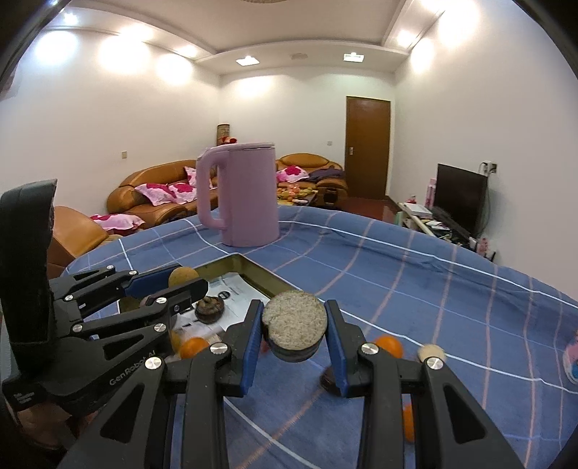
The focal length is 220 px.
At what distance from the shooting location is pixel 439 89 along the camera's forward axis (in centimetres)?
166.2

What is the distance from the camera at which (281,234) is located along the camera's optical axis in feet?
1.712

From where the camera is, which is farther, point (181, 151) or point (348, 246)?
point (181, 151)

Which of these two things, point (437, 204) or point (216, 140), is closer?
point (437, 204)

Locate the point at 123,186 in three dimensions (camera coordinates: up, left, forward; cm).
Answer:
(61.7, 198.5, 207.9)

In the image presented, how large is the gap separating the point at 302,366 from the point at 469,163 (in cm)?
205.5

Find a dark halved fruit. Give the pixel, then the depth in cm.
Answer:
(294, 327), 10.0 cm

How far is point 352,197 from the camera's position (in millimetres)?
4250

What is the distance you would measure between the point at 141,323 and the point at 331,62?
15.569ft

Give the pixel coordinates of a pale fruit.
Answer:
[430, 352]

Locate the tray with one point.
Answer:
(260, 276)

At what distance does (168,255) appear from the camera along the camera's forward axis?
412mm

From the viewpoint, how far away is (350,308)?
0.283 m

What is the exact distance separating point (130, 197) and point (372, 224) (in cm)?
248.3

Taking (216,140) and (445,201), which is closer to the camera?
(445,201)

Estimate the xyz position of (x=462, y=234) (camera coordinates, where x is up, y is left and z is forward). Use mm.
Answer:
(20, -1245, 1247)

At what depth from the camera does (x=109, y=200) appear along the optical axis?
1.926 m

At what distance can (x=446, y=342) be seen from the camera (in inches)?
8.09

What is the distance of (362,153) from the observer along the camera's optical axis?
3.986 meters

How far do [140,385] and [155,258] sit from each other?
411 mm
